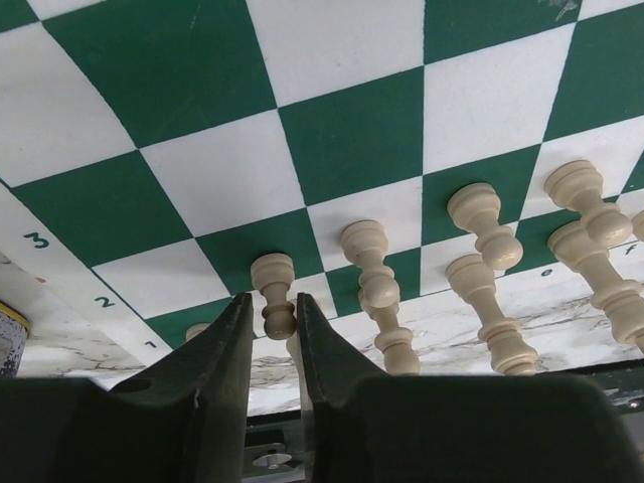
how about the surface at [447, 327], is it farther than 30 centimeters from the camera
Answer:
No
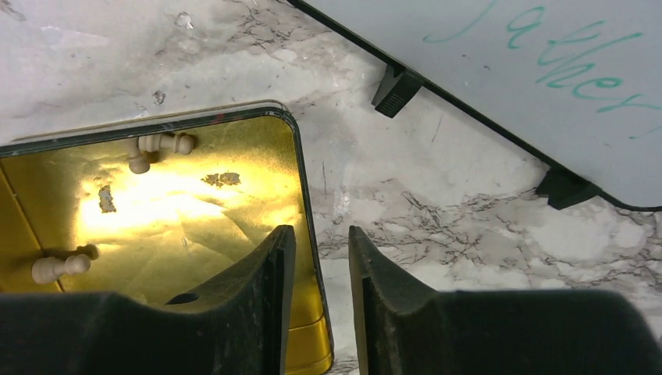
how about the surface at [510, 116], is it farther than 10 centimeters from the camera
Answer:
Yes
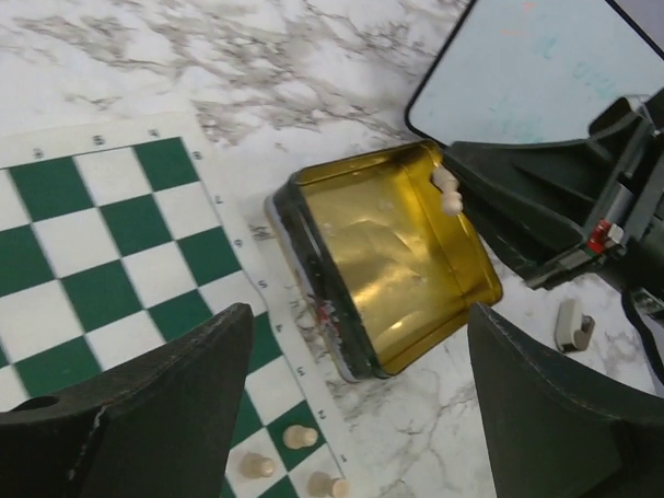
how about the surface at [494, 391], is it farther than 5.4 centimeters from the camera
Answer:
Yes
